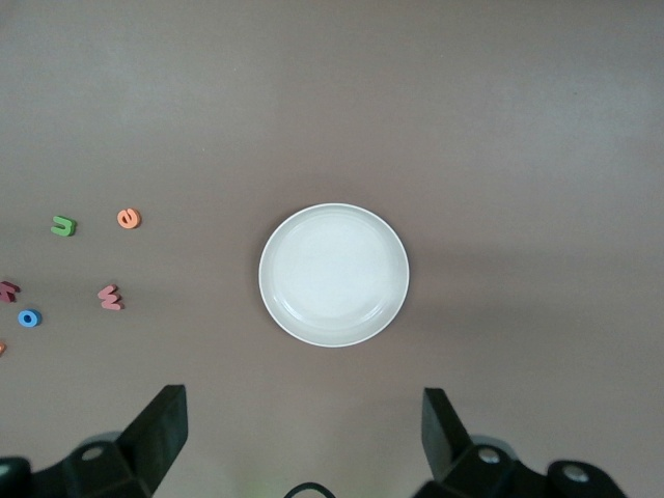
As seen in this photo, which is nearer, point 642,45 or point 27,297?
point 642,45

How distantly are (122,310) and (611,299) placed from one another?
69.6 cm

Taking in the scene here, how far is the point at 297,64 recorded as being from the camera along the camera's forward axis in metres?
0.49

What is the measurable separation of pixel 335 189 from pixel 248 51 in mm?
198

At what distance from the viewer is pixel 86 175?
0.51 meters

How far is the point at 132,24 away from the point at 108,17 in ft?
0.09

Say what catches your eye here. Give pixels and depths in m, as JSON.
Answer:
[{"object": "beige plate", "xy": [334, 274], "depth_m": 0.549}]

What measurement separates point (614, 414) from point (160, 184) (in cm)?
75.0

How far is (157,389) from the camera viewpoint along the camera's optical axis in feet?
1.93

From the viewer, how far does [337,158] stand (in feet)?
1.70

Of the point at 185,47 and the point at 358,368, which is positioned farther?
the point at 358,368

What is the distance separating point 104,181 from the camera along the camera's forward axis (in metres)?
0.52

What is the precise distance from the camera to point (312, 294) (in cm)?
55.5

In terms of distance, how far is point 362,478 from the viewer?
0.63 metres

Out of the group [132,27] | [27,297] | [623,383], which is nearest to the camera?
[132,27]

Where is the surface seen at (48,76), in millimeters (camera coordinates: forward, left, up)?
(485, 349, 213)

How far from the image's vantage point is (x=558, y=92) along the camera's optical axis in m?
0.51

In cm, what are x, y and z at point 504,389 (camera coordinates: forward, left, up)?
(60.2, -25.7, -21.0)
